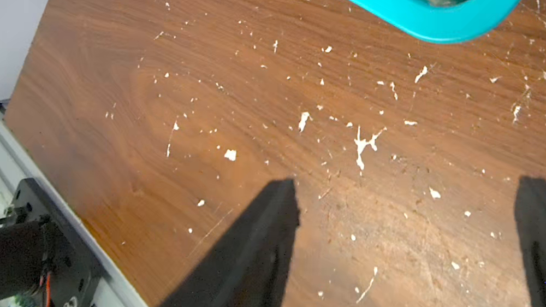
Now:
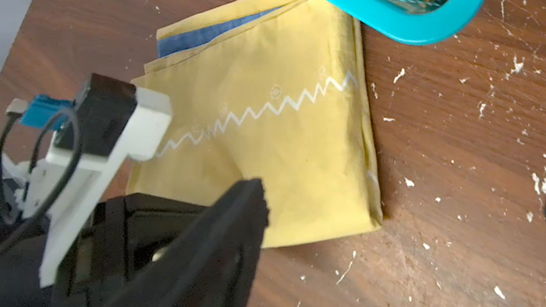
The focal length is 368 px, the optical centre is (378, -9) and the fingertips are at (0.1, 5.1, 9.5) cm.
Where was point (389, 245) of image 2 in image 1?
[414, 262]
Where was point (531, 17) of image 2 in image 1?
out of view
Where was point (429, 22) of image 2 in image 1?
[456, 17]
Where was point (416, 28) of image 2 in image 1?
[440, 23]
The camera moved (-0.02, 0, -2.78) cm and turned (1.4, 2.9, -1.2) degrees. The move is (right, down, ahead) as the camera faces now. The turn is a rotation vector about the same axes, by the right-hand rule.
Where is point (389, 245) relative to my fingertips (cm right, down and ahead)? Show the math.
In image 1: (414, 262)
Lens distortion: small
Without the rotation = (414, 262) rotated by (-1.4, -2.9, 1.2) degrees = (390, 276)
Disparity in y = 276 - 245 = 31 px
Pixels from centre = 276 - (-9) = 285 px
Depth = (focal length * move down - pixels from centre * move ahead) / disparity = (368 * 0 - 285 * (-2.78)) / 31 = (0 - (-792.3)) / 31 = 792.3 / 31 = 25.6 cm
Right of the camera: about 0.7 cm
Down from the camera: about 16.5 cm
Offset = (right, down, depth) - fingertips = (0.7, 16.5, 25.6) - (0.1, 5.1, 9.5) = (0.6, 11.4, 16.1) cm
Would the fingertips close on that exact spot? no
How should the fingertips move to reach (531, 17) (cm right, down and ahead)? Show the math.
In image 1: out of view, so can't triangulate
Depth by eye: about 25.8 cm
Right of the camera: about 10.7 cm
Down from the camera: about 1.6 cm
Offset = (right, down, depth) - fingertips = (10.7, 1.6, 25.8) - (0.1, 5.1, 9.5) = (10.6, -3.5, 16.3) cm
Would the fingertips close on that exact spot? no
